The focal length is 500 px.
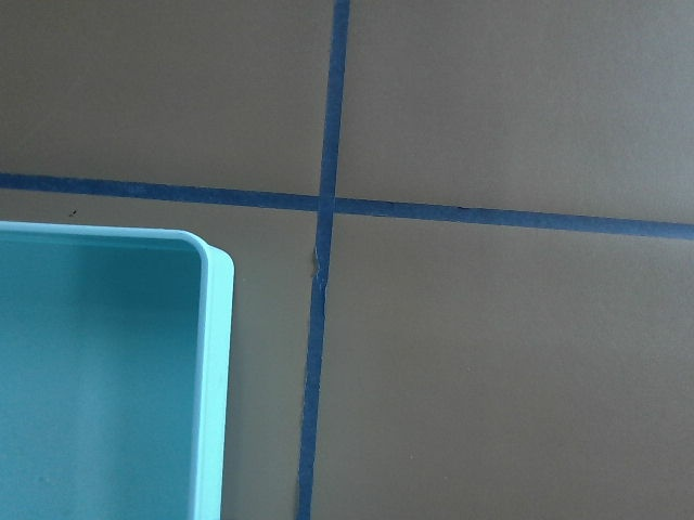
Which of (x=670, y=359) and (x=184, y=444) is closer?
(x=184, y=444)

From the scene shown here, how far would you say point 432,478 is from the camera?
334 mm

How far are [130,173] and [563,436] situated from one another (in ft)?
1.10

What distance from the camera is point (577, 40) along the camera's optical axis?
33.0 centimetres

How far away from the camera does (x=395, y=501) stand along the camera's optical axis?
334 millimetres

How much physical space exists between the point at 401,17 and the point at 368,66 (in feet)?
0.13

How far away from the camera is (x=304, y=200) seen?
32.7cm

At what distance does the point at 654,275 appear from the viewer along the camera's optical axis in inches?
13.24

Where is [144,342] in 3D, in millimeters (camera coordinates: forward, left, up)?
(318, 129, -54)

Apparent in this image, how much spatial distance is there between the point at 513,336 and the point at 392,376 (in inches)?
3.36

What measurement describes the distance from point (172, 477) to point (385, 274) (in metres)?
0.19

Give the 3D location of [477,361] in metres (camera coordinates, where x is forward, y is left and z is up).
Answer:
(0.334, -0.087, -0.069)

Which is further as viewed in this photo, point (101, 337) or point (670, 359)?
point (670, 359)

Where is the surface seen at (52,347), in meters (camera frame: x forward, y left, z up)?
(0.316, 0.186, -0.056)

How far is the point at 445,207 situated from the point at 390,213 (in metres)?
0.04

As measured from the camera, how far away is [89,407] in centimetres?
31.6

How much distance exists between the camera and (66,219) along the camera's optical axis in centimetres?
32.3

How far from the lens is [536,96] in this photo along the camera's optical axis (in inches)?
13.00

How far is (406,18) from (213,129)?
5.71 inches

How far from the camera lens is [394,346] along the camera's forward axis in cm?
33.2
